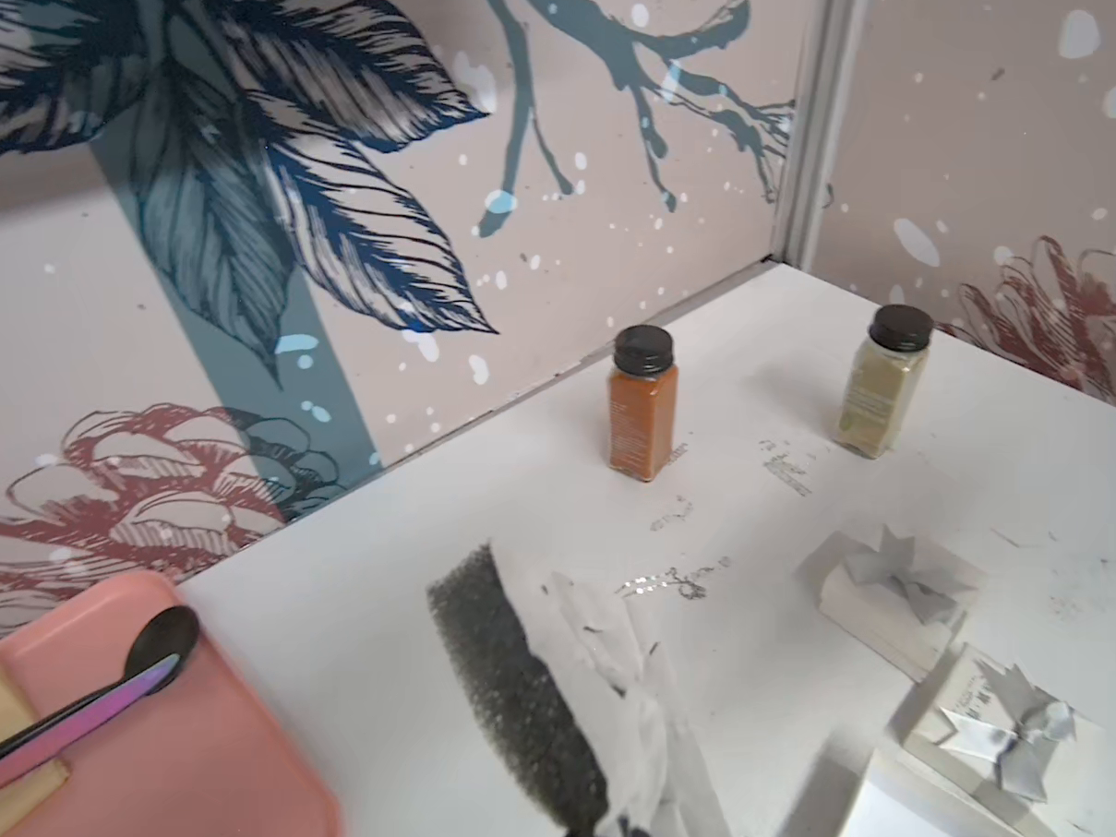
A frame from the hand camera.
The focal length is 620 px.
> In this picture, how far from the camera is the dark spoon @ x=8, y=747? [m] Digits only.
0.342
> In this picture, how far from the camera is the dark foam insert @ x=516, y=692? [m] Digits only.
0.090
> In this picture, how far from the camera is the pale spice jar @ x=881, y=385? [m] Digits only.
0.470
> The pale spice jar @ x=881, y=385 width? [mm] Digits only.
47
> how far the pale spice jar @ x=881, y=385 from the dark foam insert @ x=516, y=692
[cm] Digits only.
45.4
